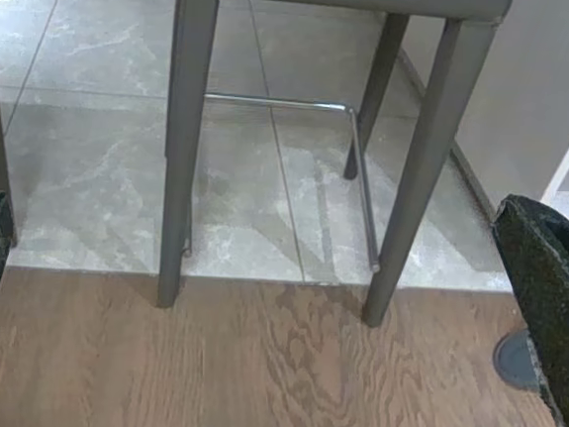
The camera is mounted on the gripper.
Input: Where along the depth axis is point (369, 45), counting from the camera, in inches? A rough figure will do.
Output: 76 inches
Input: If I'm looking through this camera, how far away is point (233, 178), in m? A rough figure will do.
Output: 1.32 meters
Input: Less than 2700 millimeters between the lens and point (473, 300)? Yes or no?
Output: Yes
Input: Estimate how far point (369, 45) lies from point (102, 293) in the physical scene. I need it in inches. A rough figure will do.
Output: 48 inches
